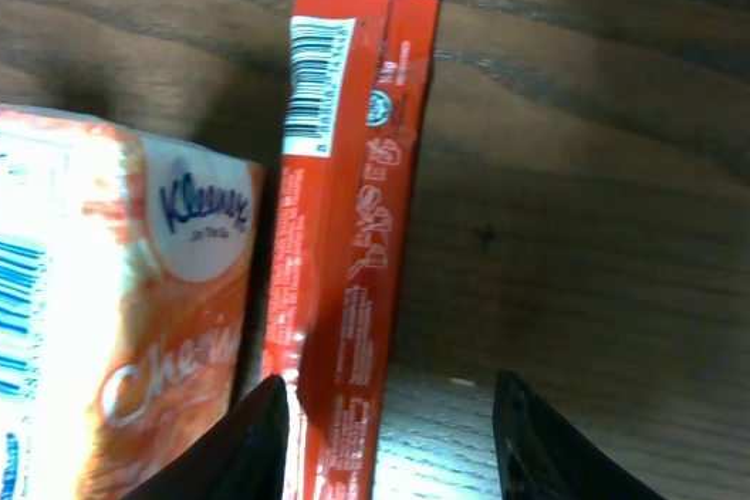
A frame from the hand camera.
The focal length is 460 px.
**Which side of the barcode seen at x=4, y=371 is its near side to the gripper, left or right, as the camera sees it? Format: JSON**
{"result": "right"}

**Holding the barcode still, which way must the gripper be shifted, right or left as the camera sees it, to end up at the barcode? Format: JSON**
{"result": "left"}

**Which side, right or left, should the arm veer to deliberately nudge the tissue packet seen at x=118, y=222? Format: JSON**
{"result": "left"}

